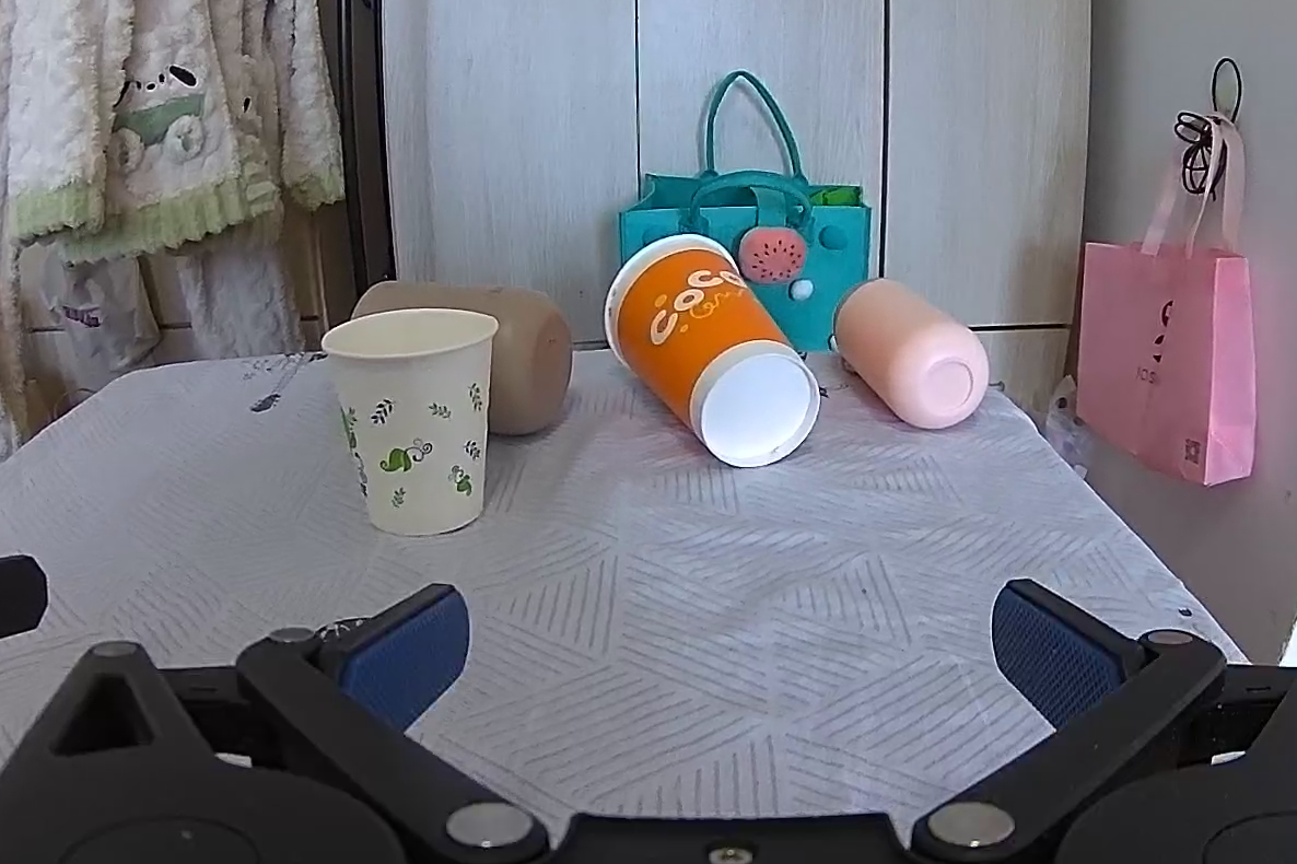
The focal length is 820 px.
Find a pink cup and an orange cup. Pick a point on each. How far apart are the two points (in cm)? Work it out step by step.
Pink cup: pixel (910, 366), depth ≈ 40.4 cm
Orange cup: pixel (713, 350), depth ≈ 36.9 cm
Offset in the image plane ≈ 9.9 cm
Depth offset = 40.4 - 36.9 = 3.5 cm
Total distance = sqrt(offset in the image plane^2 + depth offset^2) = sqrt(9.9^2 + 3.5^2) = 10.5 cm
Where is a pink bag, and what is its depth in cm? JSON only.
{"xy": [1172, 361], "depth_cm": 86.1}
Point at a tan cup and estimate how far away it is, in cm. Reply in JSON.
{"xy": [516, 355], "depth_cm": 37.6}
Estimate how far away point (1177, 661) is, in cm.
7.8
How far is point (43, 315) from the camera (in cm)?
107.6
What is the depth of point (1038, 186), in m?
1.161
